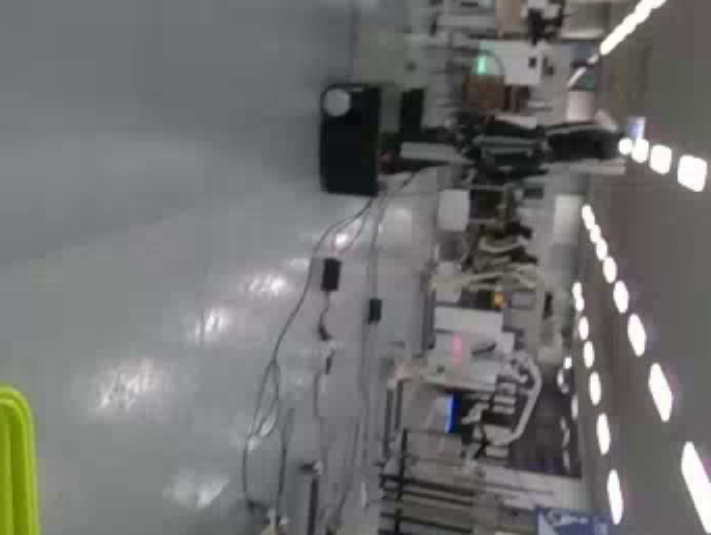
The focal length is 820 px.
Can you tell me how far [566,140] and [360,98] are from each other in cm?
106.0

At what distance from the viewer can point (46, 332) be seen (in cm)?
200.3

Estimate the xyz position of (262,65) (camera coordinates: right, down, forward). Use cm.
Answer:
(-39.0, -84.7, 339.3)

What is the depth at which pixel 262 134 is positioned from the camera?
3.487m

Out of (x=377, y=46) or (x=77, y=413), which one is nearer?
(x=77, y=413)

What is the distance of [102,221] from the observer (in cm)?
221.6

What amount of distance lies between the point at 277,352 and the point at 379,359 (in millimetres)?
3061

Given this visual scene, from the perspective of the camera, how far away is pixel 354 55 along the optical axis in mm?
4946

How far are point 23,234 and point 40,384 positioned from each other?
0.403 m

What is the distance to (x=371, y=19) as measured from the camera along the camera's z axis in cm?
527.7

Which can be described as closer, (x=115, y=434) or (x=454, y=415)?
(x=115, y=434)

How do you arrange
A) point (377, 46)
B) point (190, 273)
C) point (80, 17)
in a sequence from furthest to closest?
1. point (377, 46)
2. point (190, 273)
3. point (80, 17)

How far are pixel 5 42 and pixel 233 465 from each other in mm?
2322

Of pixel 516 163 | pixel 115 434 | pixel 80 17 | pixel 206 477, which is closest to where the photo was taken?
pixel 80 17

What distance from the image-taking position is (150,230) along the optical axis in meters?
2.520

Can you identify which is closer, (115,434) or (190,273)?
(115,434)

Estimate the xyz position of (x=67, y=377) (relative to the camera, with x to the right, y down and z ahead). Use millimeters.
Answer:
(-771, 297, 2124)

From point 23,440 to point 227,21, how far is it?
278.4 centimetres

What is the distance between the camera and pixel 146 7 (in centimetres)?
233.2

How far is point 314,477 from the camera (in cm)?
496.5

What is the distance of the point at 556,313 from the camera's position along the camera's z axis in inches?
387.33

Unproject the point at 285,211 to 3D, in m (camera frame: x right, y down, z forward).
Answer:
(-0.340, -0.271, 3.923)

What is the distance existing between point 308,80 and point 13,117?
2.445m
